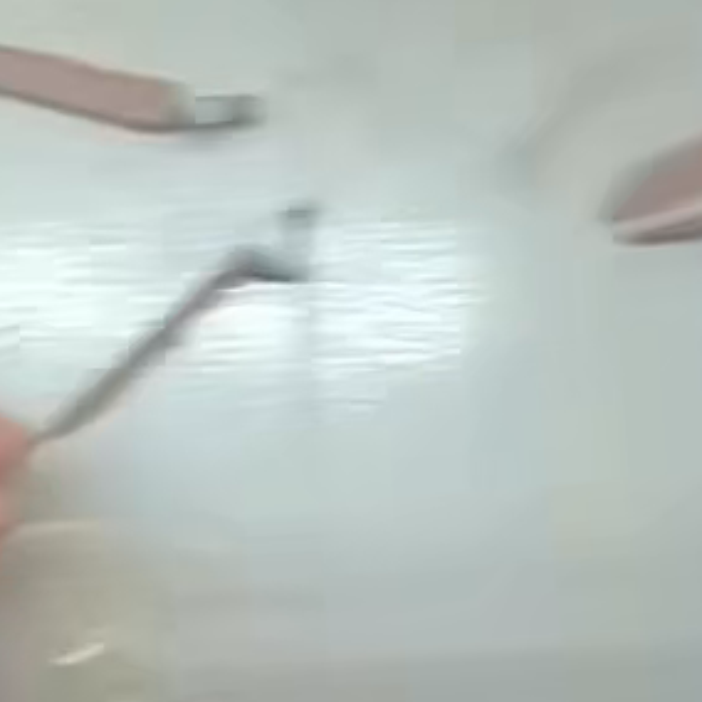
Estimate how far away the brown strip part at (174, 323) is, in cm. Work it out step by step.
Endpoints: (33, 441), (314, 230)
True size ≈ 6.2 cm
Size in the image = √((314 - 33)² + (441 - 230)²) = 351 px
Focal length ≈ 1410 px
Distance from the camera = focal length × true size / size in the image = 1410 × 6.2 / 351 = 24.9 cm
